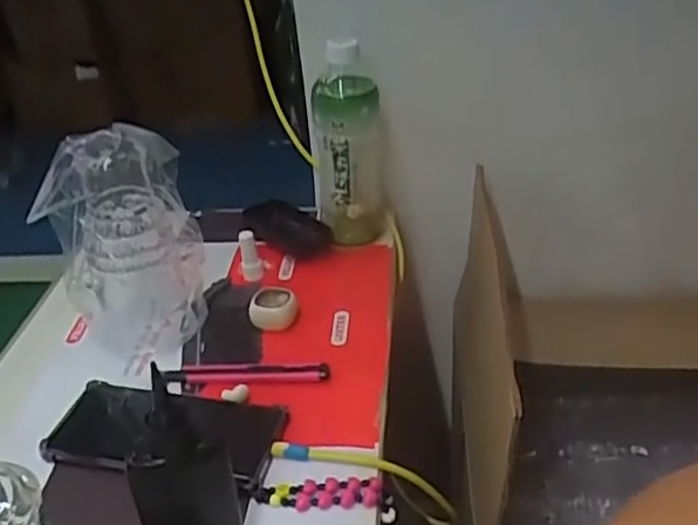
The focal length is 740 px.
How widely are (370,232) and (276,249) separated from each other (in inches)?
3.86

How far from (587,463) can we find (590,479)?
2.4 cm

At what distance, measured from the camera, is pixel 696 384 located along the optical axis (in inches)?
32.15

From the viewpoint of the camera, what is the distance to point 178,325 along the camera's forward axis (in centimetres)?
65.7

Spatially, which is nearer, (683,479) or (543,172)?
(683,479)

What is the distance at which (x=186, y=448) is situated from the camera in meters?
0.422

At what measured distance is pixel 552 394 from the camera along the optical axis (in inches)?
34.07

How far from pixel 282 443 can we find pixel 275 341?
0.405 ft

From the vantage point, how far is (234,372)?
594 millimetres

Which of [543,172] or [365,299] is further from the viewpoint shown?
[543,172]

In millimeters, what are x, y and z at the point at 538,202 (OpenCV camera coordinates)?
(228, -73, 894)

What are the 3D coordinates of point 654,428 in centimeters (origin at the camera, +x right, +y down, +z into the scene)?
(34.5, 18.8, 83.9)

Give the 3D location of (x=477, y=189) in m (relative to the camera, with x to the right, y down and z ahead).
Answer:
(0.131, -0.075, 0.756)

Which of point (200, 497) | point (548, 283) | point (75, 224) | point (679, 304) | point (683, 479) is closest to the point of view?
point (683, 479)

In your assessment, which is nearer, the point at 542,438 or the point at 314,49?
the point at 314,49

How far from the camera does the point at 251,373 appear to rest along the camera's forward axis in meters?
0.593

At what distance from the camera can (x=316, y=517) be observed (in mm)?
482

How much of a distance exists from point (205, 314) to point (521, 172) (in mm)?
398

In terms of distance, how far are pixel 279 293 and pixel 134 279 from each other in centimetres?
12.7

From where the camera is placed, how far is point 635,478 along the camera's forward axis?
791mm

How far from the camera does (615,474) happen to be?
79.8 cm

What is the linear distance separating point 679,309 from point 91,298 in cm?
66.3

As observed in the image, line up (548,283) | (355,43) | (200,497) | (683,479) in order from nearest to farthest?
(683,479) < (200,497) < (355,43) < (548,283)
